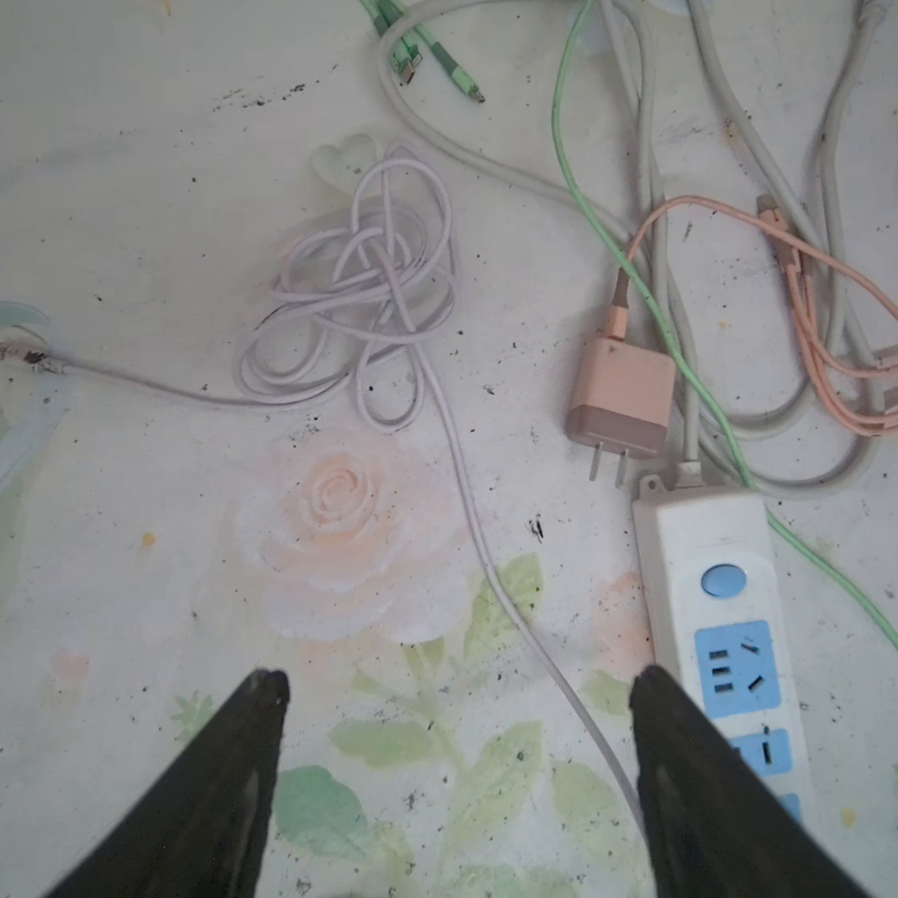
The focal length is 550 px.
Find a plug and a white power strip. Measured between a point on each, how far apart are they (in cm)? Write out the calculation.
Plug: at (622, 393), depth ≈ 25.1 cm
White power strip: at (708, 550), depth ≈ 24.0 cm
Gap across the image ≈ 7.3 cm
Depth gap = 25.1 - 24.0 = 1.1 cm
Distance = √(gap across the image² + depth gap²) = √(7.3² + 1.1²) = 7.4 cm
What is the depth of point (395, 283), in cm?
25.5
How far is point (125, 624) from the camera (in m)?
0.248
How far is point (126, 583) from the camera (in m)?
0.251
